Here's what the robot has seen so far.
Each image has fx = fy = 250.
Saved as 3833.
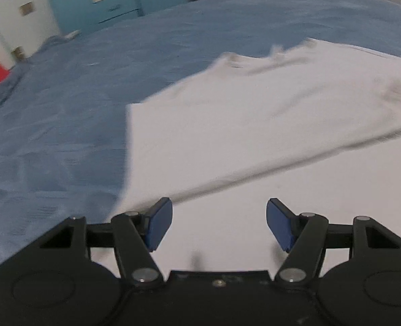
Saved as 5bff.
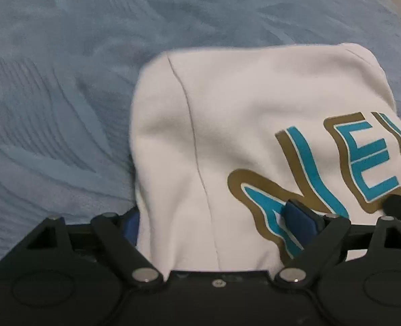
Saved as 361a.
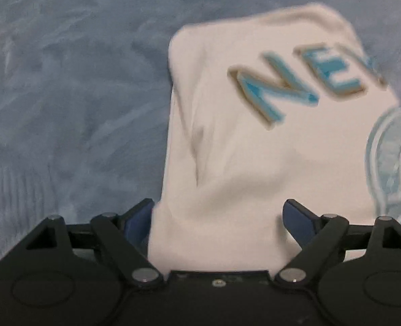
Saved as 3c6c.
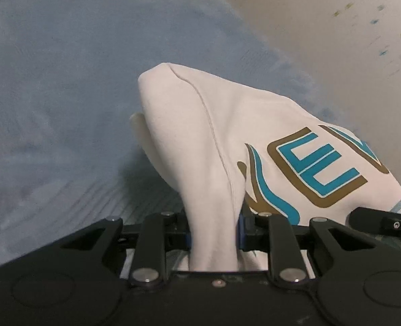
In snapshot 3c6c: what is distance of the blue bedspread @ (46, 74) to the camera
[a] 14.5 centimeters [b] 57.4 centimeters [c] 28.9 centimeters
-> [c] 28.9 centimeters
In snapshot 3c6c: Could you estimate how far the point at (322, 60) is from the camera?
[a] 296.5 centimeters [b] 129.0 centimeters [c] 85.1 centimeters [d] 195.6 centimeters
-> [b] 129.0 centimeters
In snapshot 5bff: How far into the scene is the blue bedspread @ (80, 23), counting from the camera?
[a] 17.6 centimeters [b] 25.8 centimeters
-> [b] 25.8 centimeters
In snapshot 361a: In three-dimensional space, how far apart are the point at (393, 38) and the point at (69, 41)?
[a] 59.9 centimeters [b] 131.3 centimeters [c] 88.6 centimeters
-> [a] 59.9 centimeters
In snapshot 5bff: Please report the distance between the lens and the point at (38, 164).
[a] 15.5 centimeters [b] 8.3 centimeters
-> [a] 15.5 centimeters
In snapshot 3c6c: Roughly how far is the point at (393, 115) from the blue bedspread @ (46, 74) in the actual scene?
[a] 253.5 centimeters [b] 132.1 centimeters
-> [b] 132.1 centimeters
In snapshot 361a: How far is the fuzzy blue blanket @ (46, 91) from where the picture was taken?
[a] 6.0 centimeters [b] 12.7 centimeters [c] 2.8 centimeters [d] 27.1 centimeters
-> [d] 27.1 centimeters
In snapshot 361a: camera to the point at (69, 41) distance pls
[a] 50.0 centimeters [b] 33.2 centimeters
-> [b] 33.2 centimeters
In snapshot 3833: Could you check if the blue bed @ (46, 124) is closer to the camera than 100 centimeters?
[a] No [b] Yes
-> [b] Yes
